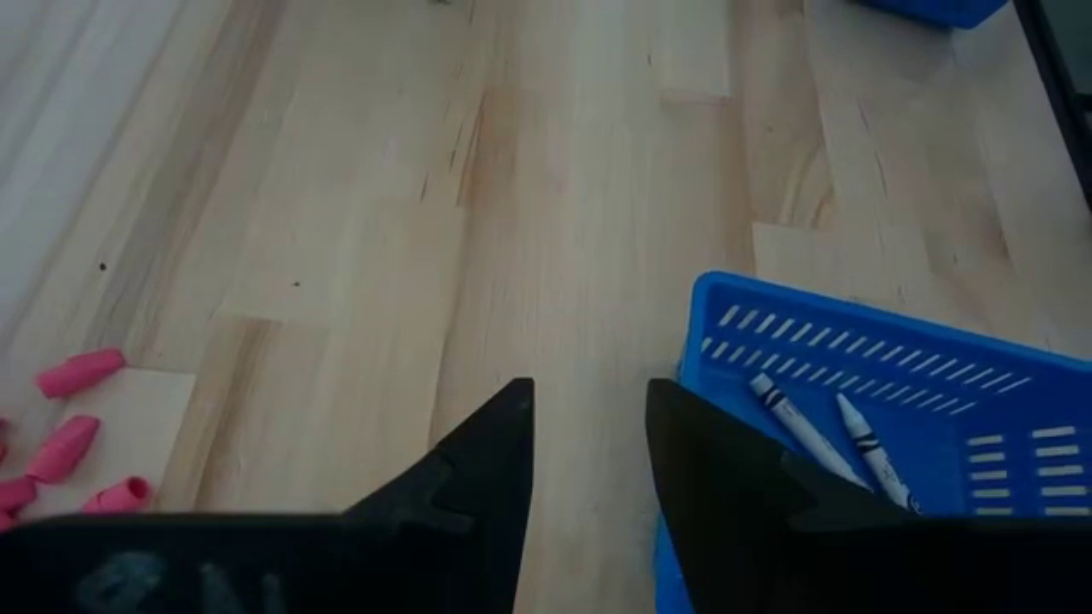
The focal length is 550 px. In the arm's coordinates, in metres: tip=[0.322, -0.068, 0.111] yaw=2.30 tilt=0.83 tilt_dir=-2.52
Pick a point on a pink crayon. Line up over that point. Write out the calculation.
Pink crayon: at (127, 497)
Spot straight below the gripper: (542, 498)
Error right in the image: about -0.144 m
Error up in the image: about -0.004 m
Image right, in the arm's axes = (cos(yaw), sin(yaw)) = (cos(2.30), sin(2.30)) = (-0.666, 0.746)
Image up, in the arm's axes = (-sin(yaw), cos(yaw)) = (-0.746, -0.666)
Move = error right * image right + error up * image up = -0.144 * (-0.666, 0.746) + (-0.004) * (-0.746, -0.666) = (0.099, -0.105) m
New position = tip + move = (0.322, -0.068) + (0.099, -0.105) = (0.421, -0.173) m
Distance to move = sqrt(0.099^2 + (-0.105)^2) = 0.144 m
Lined up to begin with (within 0.02 m)? 0.144 >= 0.02, so no
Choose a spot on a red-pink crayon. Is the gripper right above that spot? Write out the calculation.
Red-pink crayon: at (89, 367)
Spot straight below the gripper: (542, 498)
Error right in the image: about -0.172 m
Error up in the image: about 0.042 m
Image right, in the arm's axes = (cos(yaw), sin(yaw)) = (cos(2.30), sin(2.30)) = (-0.666, 0.746)
Image up, in the arm's axes = (-sin(yaw), cos(yaw)) = (-0.746, -0.666)
Move = error right * image right + error up * image up = -0.172 * (-0.666, 0.746) + 0.042 * (-0.746, -0.666) = (0.083, -0.156) m
New position = tip + move = (0.322, -0.068) + (0.083, -0.156) = (0.405, -0.224) m
Distance to move = sqrt(0.083^2 + (-0.156)^2) = 0.177 m
Lined up (within 0.02 m)? 0.177 >= 0.02, so no
